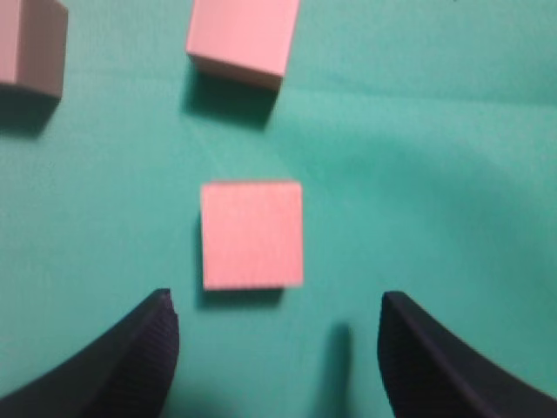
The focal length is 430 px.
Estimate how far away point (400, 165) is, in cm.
16.4
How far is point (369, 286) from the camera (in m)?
0.165
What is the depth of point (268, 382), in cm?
16.2
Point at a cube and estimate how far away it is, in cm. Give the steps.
Pixel: (252, 234)
Opposite edges: (251, 182), (253, 288)
Apparent span = √((253 − 251)² + (288 − 182)²) = 106 px
Real span ≈ 3.2 cm
Depth = focal length × real span / apparent span = 430 × 3.2 / 106 = 13.0 cm
